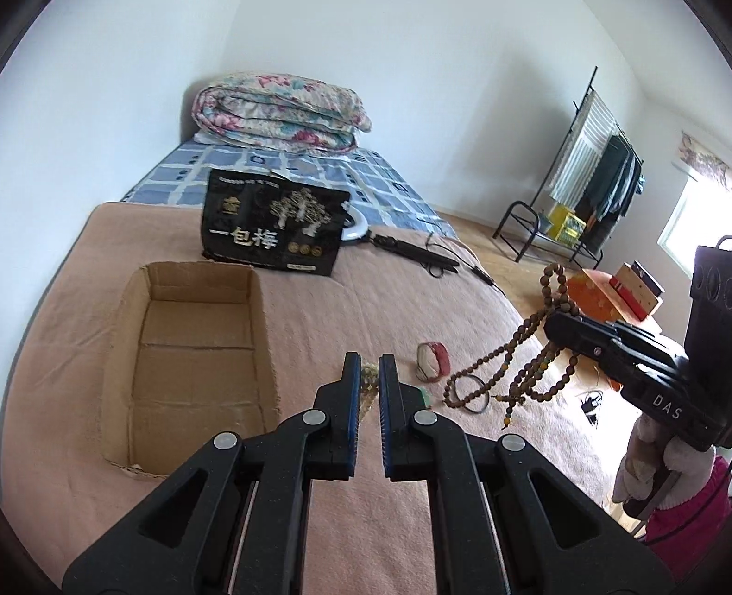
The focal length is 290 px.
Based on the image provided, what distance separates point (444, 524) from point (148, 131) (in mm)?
964

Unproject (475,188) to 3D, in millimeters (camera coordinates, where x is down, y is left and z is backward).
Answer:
(-843, -849, -1996)

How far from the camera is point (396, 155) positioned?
1.67 metres

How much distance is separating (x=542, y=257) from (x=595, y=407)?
5.653ft

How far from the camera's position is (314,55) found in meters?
1.10

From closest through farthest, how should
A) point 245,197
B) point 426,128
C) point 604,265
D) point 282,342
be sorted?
point 282,342
point 245,197
point 426,128
point 604,265

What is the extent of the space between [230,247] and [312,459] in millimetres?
428

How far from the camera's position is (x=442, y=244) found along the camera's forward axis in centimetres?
76.3

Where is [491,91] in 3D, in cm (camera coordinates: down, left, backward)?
(-139.9, -86.4, -144.2)

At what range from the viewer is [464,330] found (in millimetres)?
511

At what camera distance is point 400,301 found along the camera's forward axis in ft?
1.70

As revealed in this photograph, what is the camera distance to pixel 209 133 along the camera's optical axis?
2.828 feet

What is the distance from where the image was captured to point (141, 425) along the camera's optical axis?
8.00 inches

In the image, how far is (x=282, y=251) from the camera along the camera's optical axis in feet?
1.48

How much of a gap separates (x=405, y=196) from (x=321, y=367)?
34.54 inches

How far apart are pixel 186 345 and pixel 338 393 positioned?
0.29m

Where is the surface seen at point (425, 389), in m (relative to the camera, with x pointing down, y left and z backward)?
(0.129, -0.084, -0.383)

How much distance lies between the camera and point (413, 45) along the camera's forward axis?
3.802 feet

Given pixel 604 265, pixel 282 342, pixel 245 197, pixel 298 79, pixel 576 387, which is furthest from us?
pixel 604 265

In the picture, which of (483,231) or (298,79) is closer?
(298,79)

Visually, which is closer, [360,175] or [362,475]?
[362,475]

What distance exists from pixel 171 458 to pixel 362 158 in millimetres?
1426

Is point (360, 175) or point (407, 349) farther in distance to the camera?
point (360, 175)
